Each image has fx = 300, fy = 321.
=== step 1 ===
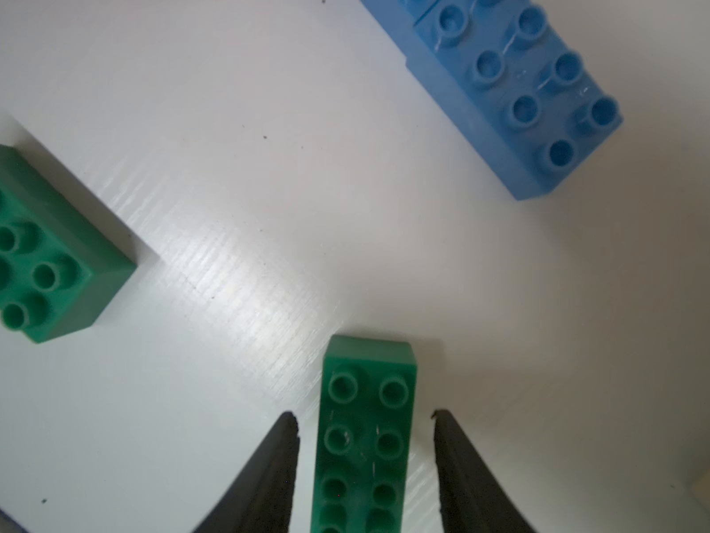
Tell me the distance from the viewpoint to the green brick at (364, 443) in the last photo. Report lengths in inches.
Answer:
3.8in.
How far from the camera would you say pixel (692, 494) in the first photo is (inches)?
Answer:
5.0in.
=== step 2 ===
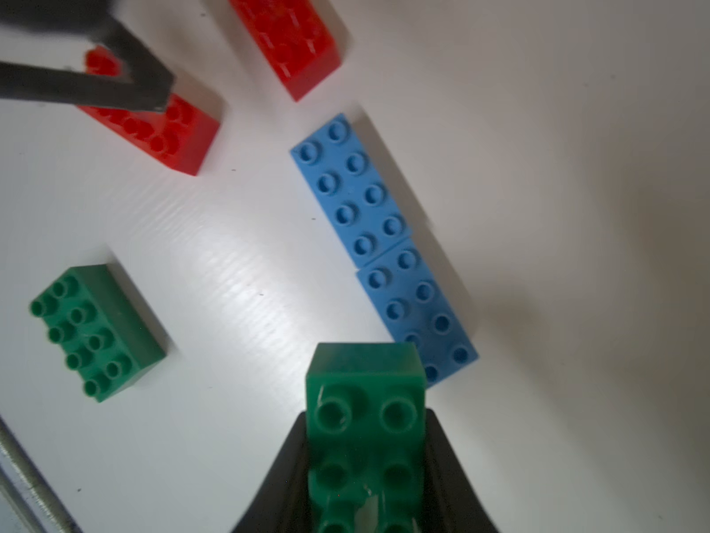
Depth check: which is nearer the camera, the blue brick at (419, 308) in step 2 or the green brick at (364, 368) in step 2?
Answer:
Going with the green brick.
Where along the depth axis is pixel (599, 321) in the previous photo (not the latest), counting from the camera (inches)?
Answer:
I'd estimate 4.8in.
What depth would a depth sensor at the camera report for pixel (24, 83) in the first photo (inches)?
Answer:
Estimated at 4.4in.
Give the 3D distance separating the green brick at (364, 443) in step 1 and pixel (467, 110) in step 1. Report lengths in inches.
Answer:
roughly 4.1in
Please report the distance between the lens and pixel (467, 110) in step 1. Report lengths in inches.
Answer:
Looks like 3.8in.
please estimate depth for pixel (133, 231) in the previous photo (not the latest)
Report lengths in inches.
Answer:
Its depth is about 4.6in.
